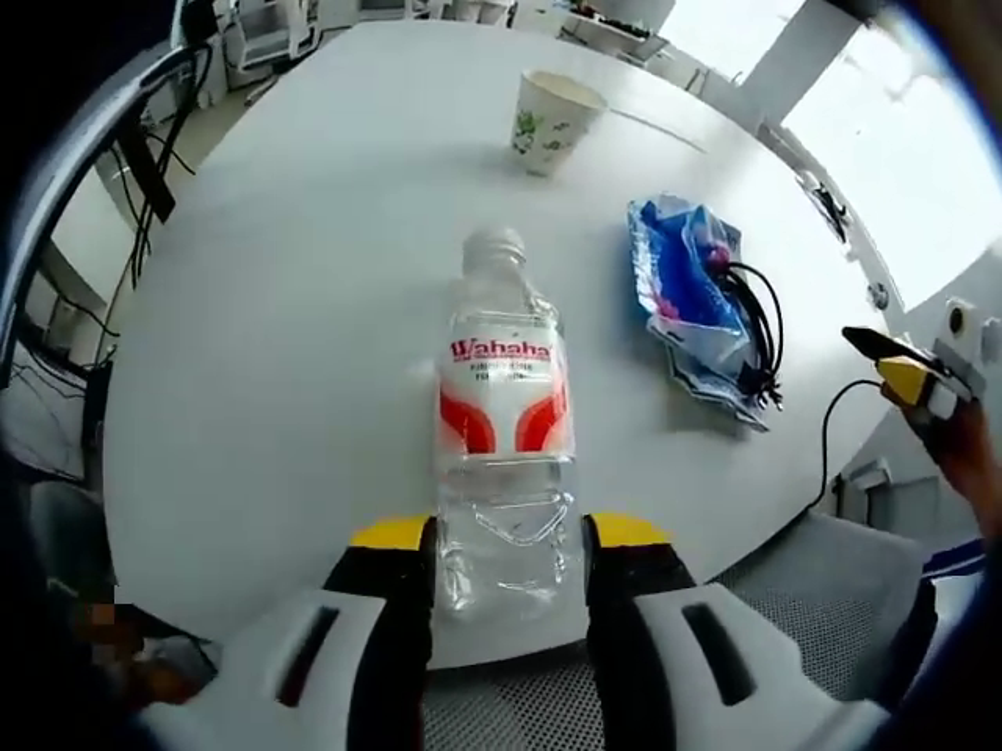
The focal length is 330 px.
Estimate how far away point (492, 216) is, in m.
0.211
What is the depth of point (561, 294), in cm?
20.1
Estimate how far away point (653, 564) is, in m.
0.072
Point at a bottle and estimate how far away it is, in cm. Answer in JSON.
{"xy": [509, 517], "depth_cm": 9.9}
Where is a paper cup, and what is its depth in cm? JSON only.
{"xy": [558, 108], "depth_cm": 17.7}
